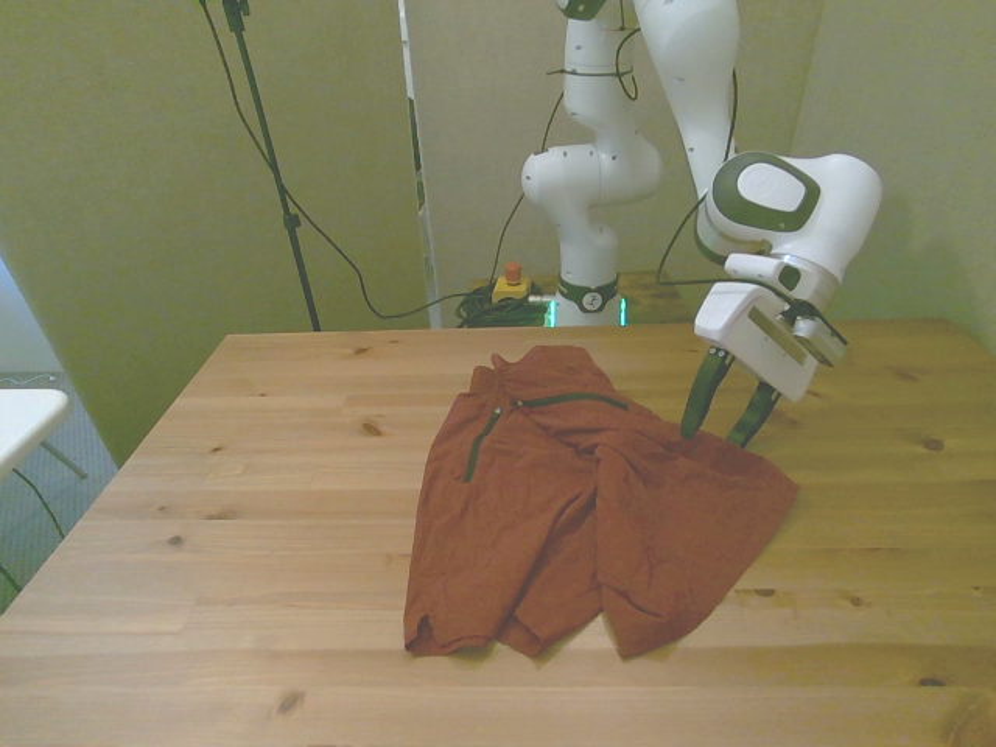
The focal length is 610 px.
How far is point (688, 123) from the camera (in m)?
0.78
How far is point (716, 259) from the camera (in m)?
0.78
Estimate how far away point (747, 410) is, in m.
0.71
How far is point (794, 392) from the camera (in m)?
0.71
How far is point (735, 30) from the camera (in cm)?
69.9
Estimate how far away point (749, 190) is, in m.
0.65
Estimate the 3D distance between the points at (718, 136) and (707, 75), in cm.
7.9
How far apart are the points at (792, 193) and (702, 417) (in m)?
0.25
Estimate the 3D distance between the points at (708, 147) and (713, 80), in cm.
7.9
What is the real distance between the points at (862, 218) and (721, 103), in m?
0.24
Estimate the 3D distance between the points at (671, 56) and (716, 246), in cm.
22.8
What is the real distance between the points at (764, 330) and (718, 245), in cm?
14.5
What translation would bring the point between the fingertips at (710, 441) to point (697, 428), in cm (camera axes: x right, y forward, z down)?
-2.5, -3.5, -1.7
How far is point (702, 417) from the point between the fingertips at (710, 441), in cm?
5.1
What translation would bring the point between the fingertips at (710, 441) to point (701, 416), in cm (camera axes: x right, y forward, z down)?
-2.3, -3.8, -3.1
